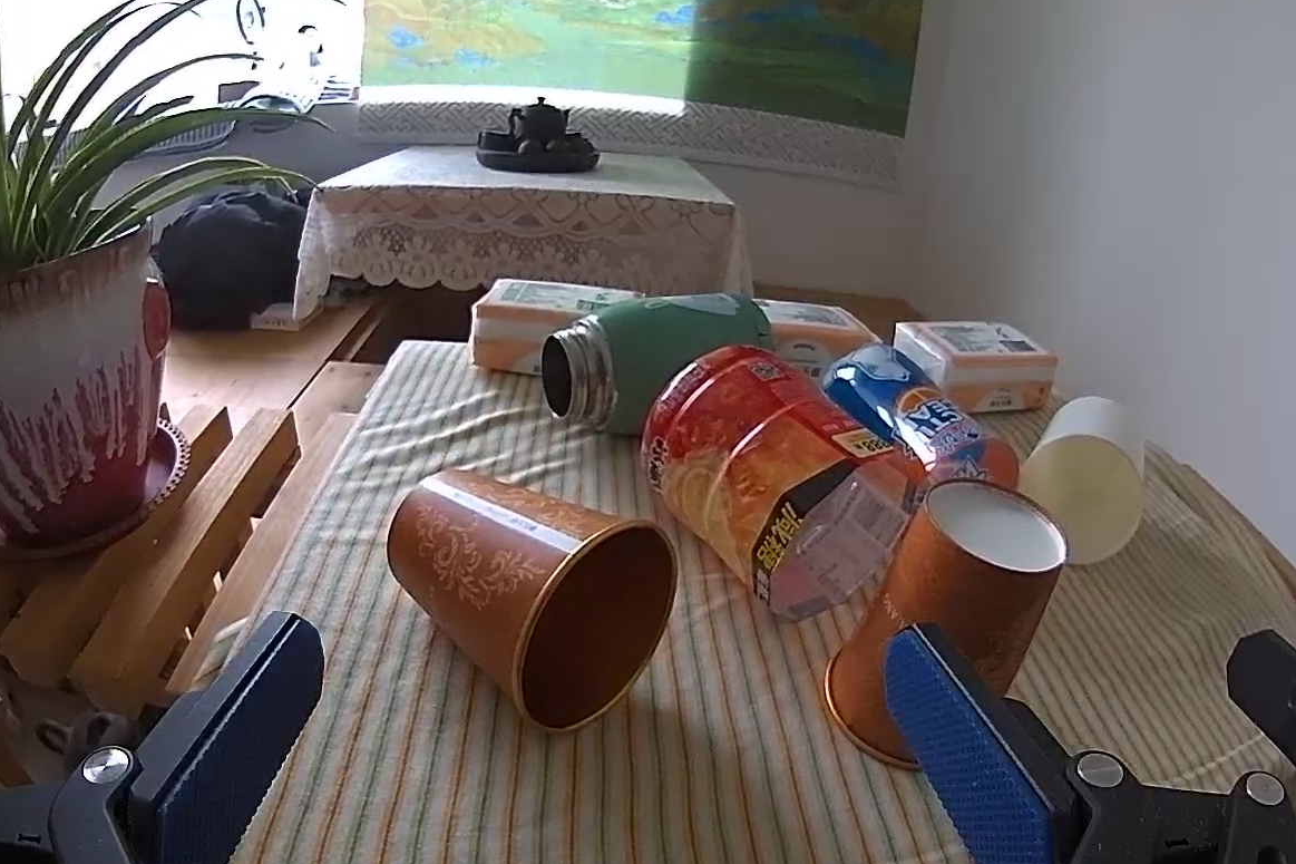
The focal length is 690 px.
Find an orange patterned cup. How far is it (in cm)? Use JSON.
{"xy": [536, 564], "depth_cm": 18.8}
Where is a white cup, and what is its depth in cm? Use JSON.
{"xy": [1088, 464], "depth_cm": 28.9}
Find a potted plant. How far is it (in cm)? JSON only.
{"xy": [29, 308], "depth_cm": 20.4}
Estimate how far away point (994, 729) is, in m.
0.073
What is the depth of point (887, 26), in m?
1.504
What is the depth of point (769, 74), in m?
1.581
